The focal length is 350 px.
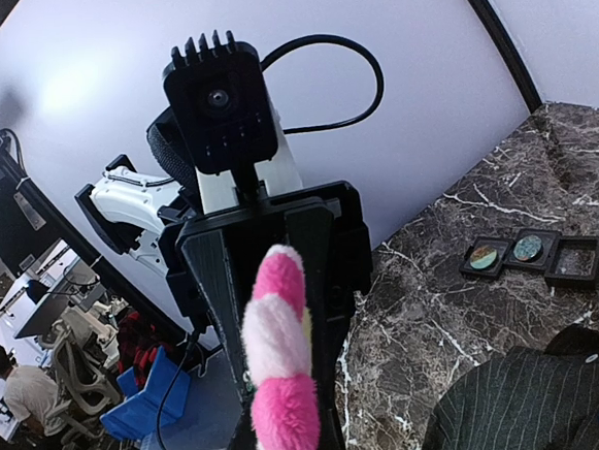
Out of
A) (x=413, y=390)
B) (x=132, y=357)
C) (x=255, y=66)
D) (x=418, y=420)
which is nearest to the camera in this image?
(x=418, y=420)

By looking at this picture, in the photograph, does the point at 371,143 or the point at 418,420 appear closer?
the point at 418,420

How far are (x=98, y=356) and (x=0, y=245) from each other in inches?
84.09

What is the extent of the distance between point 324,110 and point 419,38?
245 mm

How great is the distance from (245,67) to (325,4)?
0.57 meters

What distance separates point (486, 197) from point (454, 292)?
21.0cm

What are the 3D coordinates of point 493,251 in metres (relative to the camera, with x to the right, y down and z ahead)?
(0.281, 0.037, 0.459)

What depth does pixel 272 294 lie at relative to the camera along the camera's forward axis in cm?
6.8

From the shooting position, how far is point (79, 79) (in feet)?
1.86

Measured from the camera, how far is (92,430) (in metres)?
1.94

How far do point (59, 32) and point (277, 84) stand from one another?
47.0 centimetres

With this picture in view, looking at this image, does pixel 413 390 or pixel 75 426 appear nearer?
pixel 413 390

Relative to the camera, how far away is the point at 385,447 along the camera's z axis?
35.6 cm

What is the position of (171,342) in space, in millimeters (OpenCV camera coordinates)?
(-312, 288, 795)

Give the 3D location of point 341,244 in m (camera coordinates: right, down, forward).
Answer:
(0.022, 0.010, 0.186)

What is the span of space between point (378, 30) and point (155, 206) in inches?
20.52

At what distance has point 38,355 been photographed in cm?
231.9

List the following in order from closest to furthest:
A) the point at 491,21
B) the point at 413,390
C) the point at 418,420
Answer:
the point at 418,420 < the point at 413,390 < the point at 491,21

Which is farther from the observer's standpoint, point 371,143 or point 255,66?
point 371,143

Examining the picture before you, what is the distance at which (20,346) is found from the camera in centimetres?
236.3

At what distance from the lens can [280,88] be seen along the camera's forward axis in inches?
24.22

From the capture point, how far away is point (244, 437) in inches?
2.43

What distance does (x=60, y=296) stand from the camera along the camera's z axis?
0.82 metres
